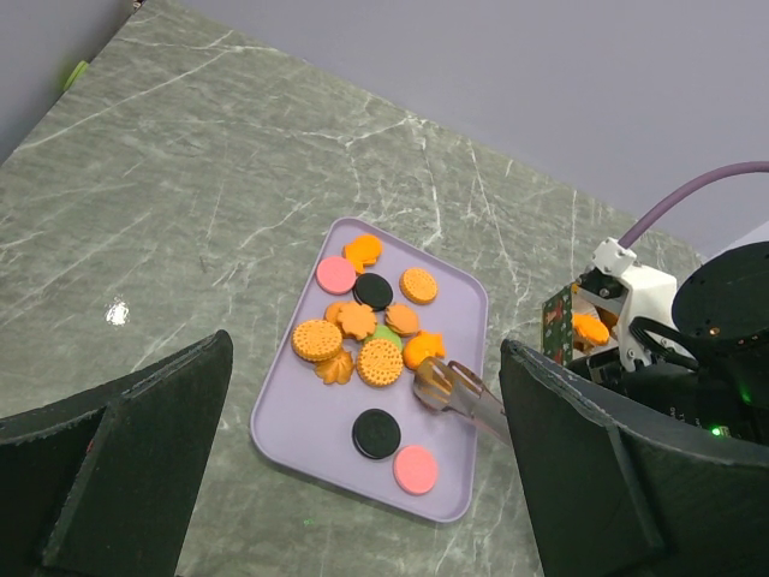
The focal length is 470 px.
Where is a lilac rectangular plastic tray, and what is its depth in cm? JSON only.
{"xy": [299, 445], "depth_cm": 41.2}
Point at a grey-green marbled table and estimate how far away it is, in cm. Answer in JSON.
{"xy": [182, 180], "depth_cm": 51.2}
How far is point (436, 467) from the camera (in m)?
0.45
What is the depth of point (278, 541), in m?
0.37
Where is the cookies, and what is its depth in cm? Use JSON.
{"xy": [358, 319], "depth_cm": 48.4}
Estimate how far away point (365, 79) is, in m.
0.76
